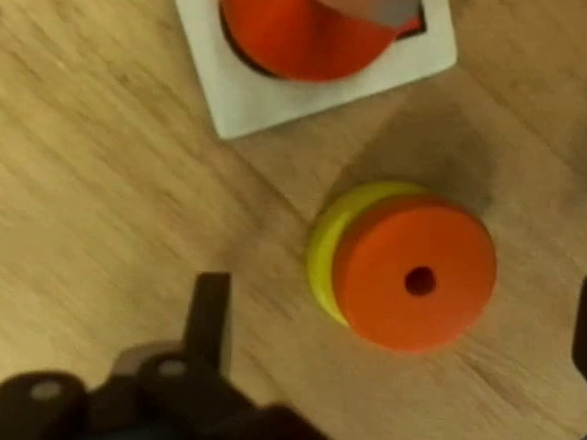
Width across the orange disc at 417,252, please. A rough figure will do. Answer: around 0.04 meters
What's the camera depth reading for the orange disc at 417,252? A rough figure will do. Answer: around 0.16 meters
